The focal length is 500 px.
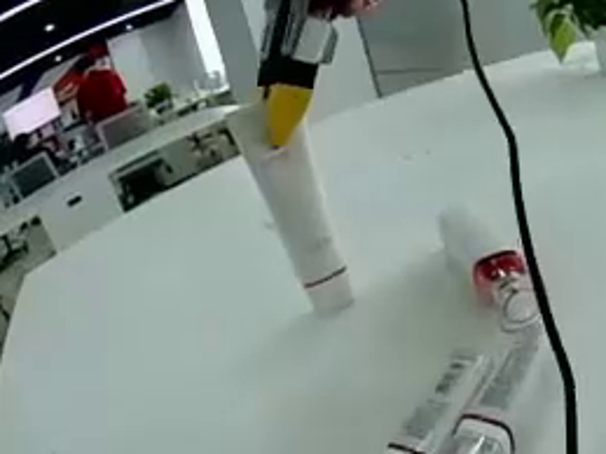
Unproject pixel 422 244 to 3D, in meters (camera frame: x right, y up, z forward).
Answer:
(0.111, -0.016, 0.453)

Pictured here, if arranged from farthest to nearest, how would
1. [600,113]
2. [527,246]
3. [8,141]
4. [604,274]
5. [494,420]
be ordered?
[8,141], [600,113], [527,246], [604,274], [494,420]

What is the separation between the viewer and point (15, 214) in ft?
8.07

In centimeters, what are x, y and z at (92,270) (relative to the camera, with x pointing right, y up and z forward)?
(-35.0, -5.9, 76.3)

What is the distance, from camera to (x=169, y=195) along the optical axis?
3.390 ft

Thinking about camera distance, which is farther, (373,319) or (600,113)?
(600,113)

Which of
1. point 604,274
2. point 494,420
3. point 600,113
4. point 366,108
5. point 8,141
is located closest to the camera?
point 494,420

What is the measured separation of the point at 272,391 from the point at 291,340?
0.188ft

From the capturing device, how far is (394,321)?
35.5 cm

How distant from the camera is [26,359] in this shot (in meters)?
0.54

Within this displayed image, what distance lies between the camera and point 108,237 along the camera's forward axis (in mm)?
928

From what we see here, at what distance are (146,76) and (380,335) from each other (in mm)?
5712

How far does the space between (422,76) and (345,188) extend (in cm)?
297.3

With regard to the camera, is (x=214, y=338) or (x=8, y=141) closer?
(x=214, y=338)

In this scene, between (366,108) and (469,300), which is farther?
(366,108)

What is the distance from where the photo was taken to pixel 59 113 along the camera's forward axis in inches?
171.95

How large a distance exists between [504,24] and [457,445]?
2967mm

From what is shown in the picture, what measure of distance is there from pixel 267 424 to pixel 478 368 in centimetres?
13.8

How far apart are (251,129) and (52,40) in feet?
19.19

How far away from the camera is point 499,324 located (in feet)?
1.02

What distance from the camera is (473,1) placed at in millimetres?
2727

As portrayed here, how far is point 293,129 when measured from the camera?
379 millimetres

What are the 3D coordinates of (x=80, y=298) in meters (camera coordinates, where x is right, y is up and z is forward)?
(-0.325, -0.090, 0.661)
